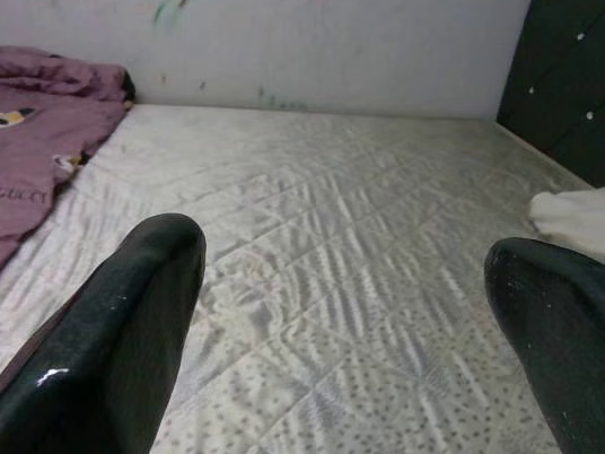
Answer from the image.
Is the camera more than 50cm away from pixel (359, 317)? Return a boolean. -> True
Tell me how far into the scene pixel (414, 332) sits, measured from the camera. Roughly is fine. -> 66cm
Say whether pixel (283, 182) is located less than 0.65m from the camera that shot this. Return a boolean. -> False
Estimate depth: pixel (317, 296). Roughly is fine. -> 71cm
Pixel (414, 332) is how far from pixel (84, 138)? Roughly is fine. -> 89cm
